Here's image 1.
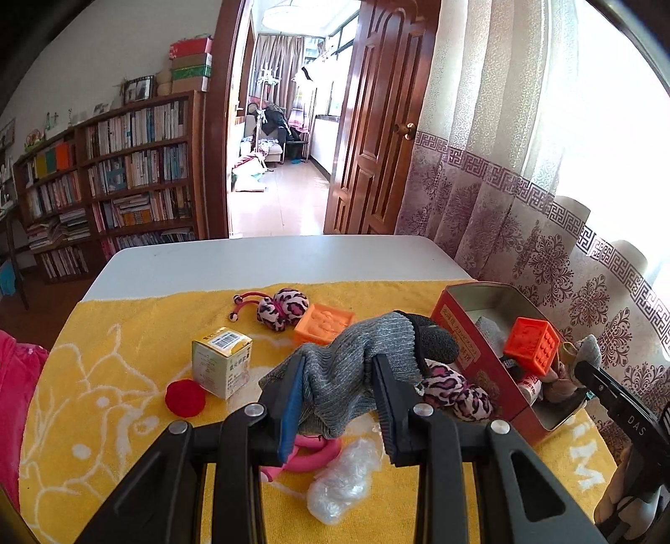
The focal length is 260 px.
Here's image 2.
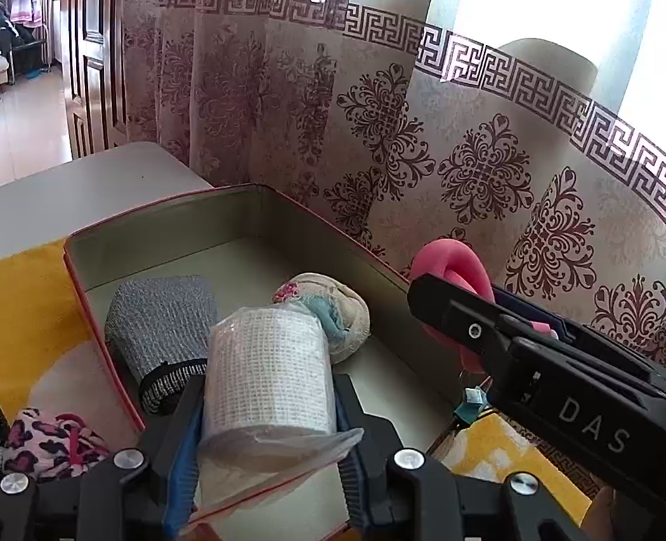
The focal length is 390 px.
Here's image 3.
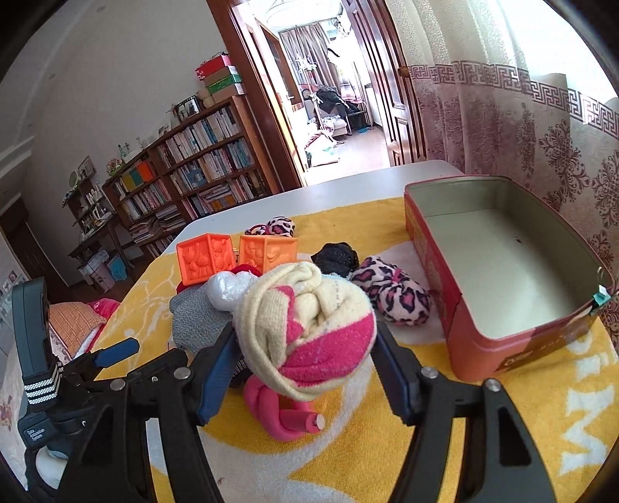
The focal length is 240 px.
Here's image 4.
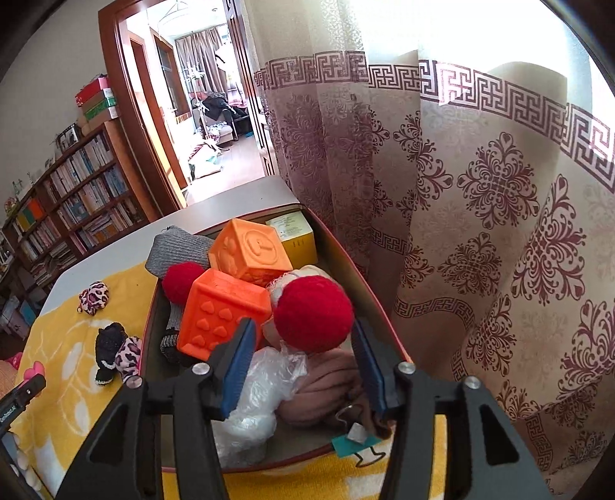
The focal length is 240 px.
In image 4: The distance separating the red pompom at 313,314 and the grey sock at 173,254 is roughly 16.3 cm.
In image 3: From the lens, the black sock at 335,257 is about 24.2 cm away.
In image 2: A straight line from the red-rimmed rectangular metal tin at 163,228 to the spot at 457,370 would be 24.2 cm long.
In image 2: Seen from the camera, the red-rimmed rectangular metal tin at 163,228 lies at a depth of 28.6 cm.
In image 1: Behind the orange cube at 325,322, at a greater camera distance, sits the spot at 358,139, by 95.0 cm.
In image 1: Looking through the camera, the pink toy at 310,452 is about 19.4 cm away.
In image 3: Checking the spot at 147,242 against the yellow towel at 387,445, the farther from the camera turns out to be the spot at 147,242.
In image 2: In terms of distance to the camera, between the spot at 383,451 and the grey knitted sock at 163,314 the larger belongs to the grey knitted sock at 163,314.
